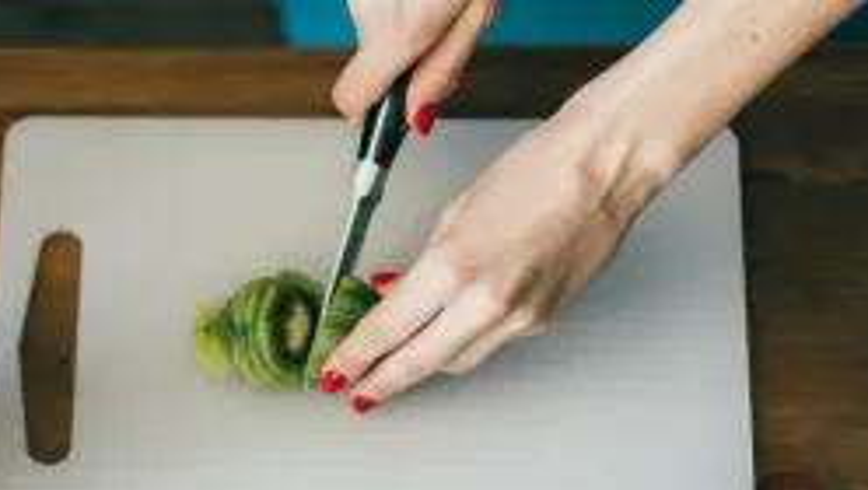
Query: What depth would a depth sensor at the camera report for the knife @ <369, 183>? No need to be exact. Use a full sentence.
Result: The camera sees the knife @ <369, 183> at a depth of 1.2 meters.
